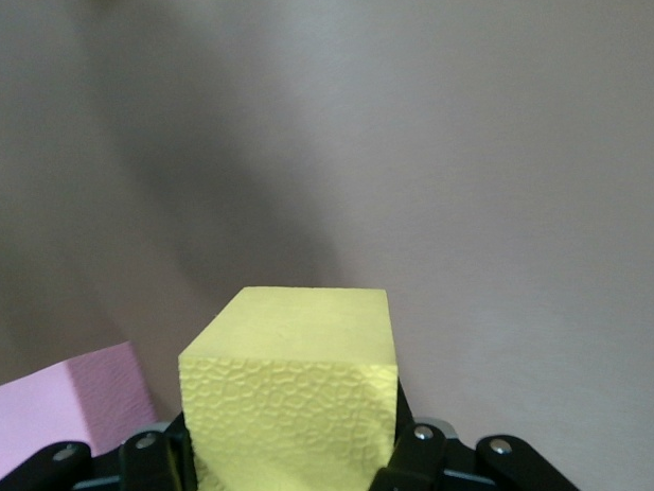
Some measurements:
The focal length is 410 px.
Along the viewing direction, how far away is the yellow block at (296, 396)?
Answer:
~10.7 centimetres
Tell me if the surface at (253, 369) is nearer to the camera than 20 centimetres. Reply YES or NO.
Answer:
YES
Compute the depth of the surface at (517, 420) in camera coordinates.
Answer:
~24.1 centimetres
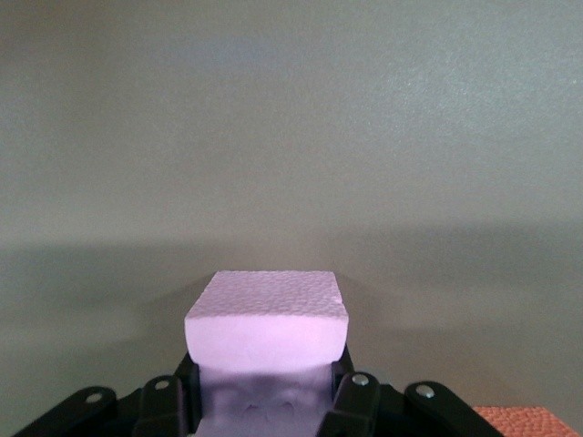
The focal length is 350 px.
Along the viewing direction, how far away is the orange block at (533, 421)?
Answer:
~18.3 centimetres
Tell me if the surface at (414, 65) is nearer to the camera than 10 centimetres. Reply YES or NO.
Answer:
NO
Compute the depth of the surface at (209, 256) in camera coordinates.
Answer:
~18.3 centimetres
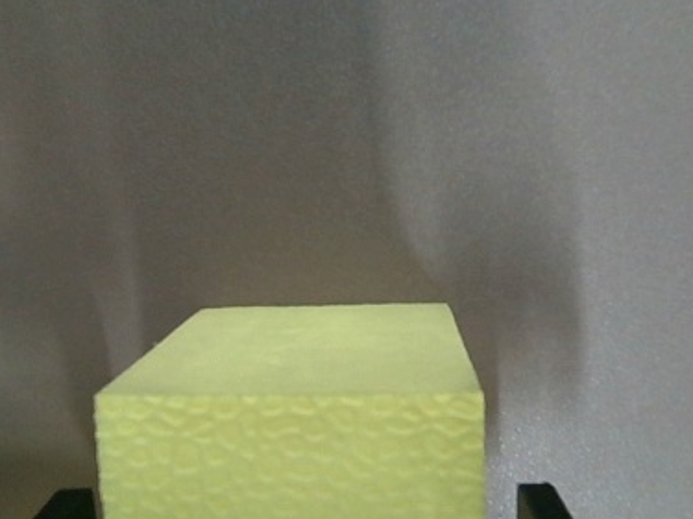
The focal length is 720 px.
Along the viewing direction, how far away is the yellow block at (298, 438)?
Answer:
~10.9 centimetres
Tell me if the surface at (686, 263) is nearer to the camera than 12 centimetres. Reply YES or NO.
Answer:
NO
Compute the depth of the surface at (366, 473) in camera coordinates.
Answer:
~11.0 centimetres
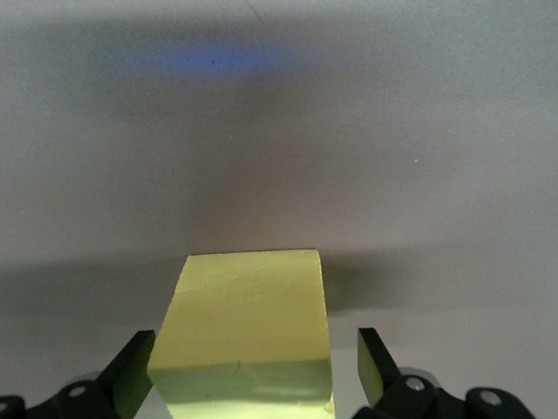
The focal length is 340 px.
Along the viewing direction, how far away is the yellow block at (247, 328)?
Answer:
~12.0 centimetres
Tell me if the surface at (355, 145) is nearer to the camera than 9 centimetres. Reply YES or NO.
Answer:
NO
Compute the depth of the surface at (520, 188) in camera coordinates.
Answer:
~13.5 centimetres
